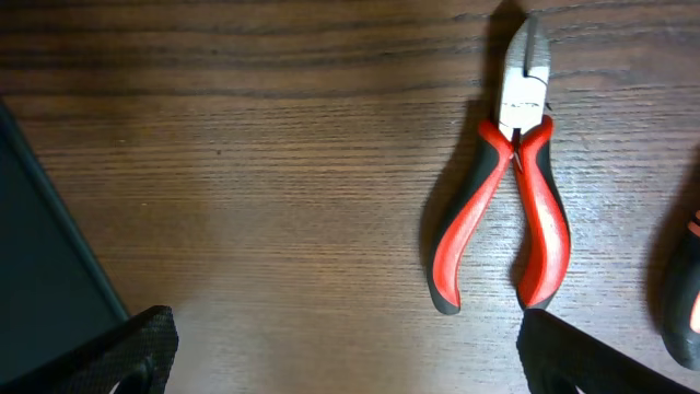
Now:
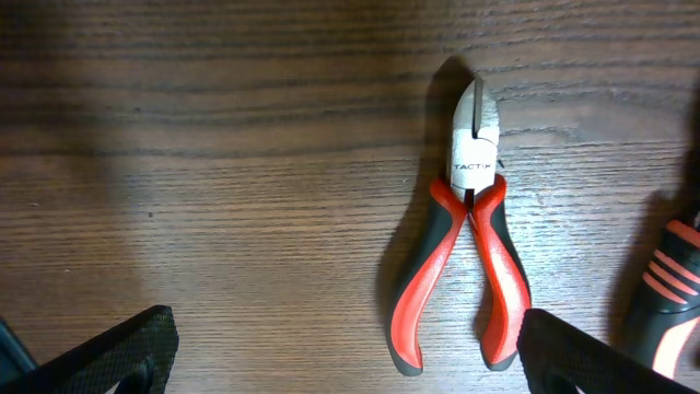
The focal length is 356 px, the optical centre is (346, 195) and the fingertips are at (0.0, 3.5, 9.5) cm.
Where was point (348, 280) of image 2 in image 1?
[394, 221]
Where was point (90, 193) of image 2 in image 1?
[167, 131]
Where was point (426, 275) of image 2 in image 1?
[467, 219]
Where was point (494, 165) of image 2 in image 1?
[543, 106]
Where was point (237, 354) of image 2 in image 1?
[288, 290]
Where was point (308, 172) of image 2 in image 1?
[364, 113]
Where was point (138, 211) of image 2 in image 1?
[208, 149]
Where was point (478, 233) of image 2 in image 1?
[522, 176]
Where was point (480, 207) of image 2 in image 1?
[526, 146]
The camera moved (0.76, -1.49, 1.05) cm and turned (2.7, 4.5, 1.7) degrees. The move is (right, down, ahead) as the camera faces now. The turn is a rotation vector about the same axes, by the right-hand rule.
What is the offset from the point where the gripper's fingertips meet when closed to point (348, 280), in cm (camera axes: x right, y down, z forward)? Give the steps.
Match in image 1: (394, 221)
Lens distortion: small
Without the rotation = (394, 221) rotated by (-2.7, -4.5, -1.7) degrees = (367, 237)
Disparity in y = 237 - 280 = -43 px
Pixels from centre = 237 - 195 = 42 px
Depth = (focal length * move down - pixels from centre * move ahead) / disparity = (356 * (-1.49) - 42 * 1.05) / (-43) = (-530.44 - 44.1) / (-43) = -574.54 / (-43) = 13.4 cm
Right of the camera = (x - centre x) * depth / focal length = (348 - 346) * 13.4 / 356 = 0.1 cm
Down from the camera = (y - centre y) * depth / focal length = (280 - 195) * 13.4 / 356 = 3.2 cm
Offset = (right, down, depth) - fingertips = (0.1, 3.2, 13.4) - (0.0, 3.5, 9.5) = (0.1, -0.3, 3.9) cm
Would closing now pinch that exact spot? no
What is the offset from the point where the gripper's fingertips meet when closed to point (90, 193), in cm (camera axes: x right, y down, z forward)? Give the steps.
Match in image 1: (167, 131)
Lens distortion: small
Without the rotation = (167, 131) rotated by (-2.7, -4.5, -1.7) degrees = (130, 152)
Disparity in y = 152 - 193 = -41 px
Pixels from centre = 152 - 195 = -43 px
Depth = (focal length * move down - pixels from centre * move ahead) / disparity = (356 * (-1.49) - (-43) * 1.05) / (-41) = (-530.44 - (-45.15)) / (-41) = -485.29 / (-41) = 11.8 cm
Right of the camera = (x - centre x) * depth / focal length = (90 - 346) * 11.8 / 356 = -8.5 cm
Down from the camera = (y - centre y) * depth / focal length = (193 - 195) * 11.8 / 356 = -0.1 cm
Offset = (right, down, depth) - fingertips = (-8.5, -0.1, 11.8) - (0.0, 3.5, 9.5) = (-8.5, -3.6, 2.3) cm
Would closing now pinch that exact spot? no
